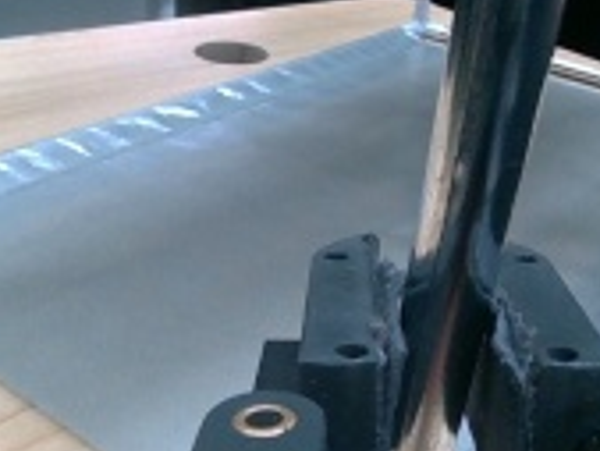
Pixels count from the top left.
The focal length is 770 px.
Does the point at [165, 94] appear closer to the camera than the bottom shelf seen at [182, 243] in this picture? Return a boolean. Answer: false
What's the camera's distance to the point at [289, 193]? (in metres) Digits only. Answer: 0.351
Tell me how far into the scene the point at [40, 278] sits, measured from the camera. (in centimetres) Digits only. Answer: 27.7
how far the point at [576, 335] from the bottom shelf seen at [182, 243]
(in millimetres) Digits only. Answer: 239
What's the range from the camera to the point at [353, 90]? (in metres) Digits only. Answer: 0.480
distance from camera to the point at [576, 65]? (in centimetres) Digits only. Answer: 56.2
